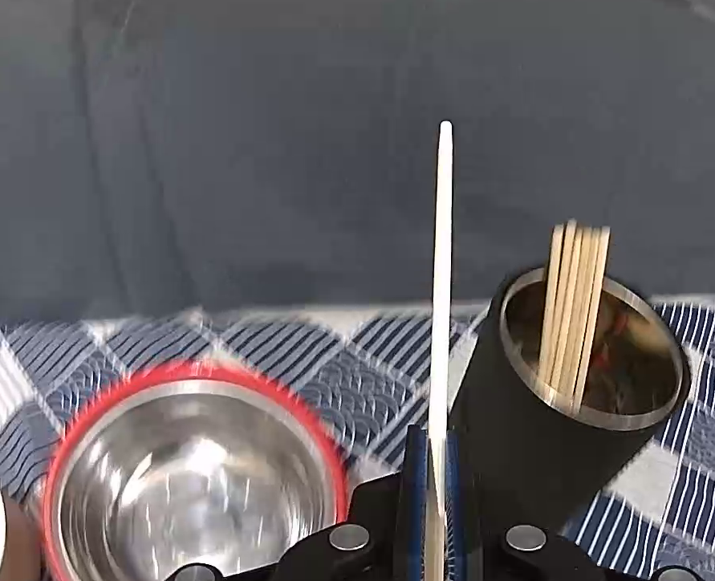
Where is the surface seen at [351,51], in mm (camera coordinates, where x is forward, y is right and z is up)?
(276, -8, 145)

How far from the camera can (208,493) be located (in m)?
0.29

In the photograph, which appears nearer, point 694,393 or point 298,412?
point 298,412

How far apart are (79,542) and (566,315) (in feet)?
0.99

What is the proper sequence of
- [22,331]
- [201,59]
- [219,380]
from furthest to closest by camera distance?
[22,331] → [219,380] → [201,59]

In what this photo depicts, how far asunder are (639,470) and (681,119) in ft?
0.96

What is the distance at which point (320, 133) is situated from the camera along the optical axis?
0.31m

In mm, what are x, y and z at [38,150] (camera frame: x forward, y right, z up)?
(288, -229, 100)

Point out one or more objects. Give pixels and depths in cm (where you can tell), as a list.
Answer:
- black cylindrical holder [555,429]: 19.1 cm
- pale chopstick [441,294]
- red basket [192,501]: 28.2 cm

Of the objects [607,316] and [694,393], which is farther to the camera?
[694,393]

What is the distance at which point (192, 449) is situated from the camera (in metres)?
0.29

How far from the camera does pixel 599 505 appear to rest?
30.9cm

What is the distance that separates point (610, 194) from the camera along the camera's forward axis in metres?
0.37

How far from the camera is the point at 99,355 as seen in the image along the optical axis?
372mm

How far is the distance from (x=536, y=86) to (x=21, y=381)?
462 millimetres

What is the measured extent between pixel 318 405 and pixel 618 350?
0.707ft

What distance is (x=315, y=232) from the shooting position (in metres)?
0.37

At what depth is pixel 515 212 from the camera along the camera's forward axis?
1.239 feet
